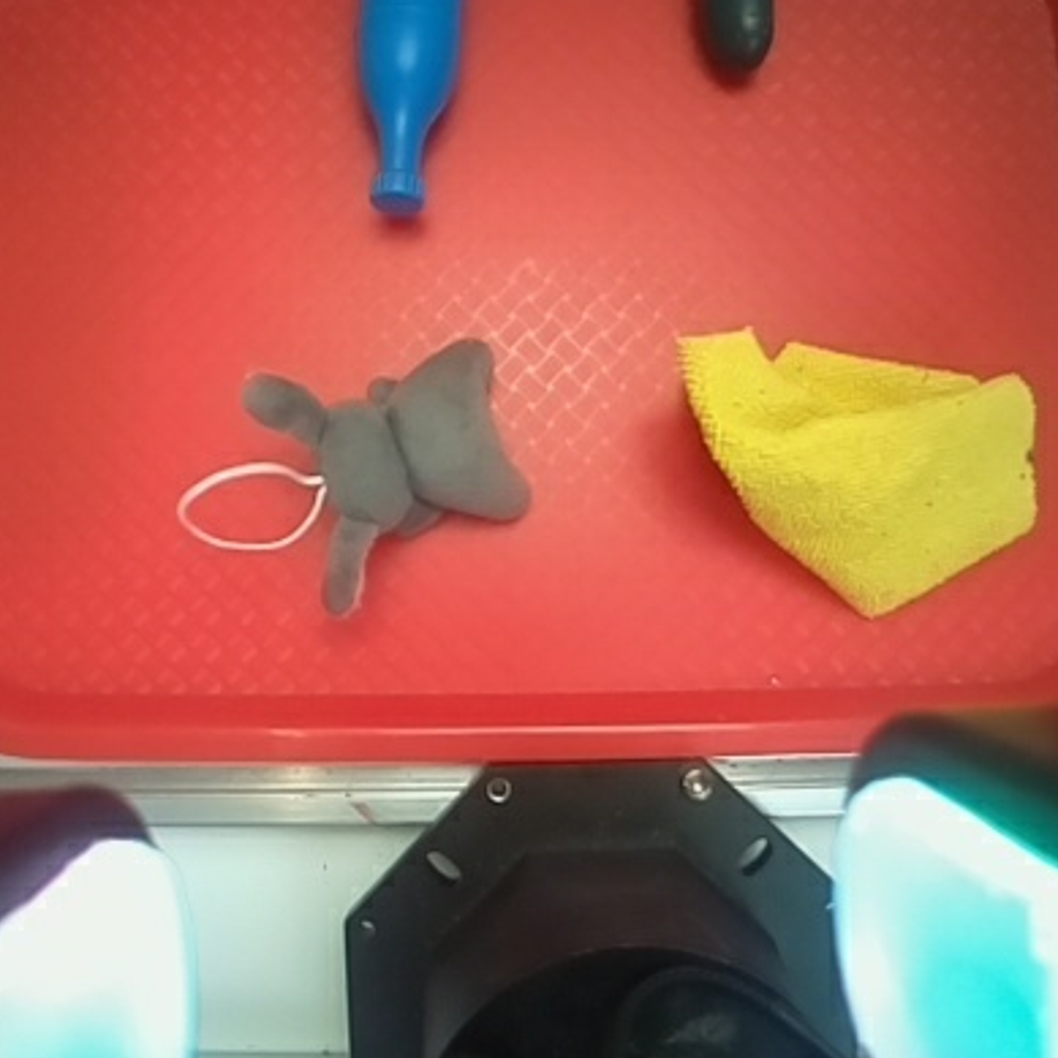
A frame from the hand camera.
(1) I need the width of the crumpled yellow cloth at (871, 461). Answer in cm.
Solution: 7.0 cm.
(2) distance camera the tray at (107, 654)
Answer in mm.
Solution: 281 mm.
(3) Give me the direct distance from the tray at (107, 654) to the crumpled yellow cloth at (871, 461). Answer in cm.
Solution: 23.6 cm.
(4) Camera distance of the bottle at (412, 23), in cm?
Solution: 27.2 cm.
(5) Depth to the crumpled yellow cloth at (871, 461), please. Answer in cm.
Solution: 23.9 cm.
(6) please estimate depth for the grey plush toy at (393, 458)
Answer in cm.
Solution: 25.9 cm.
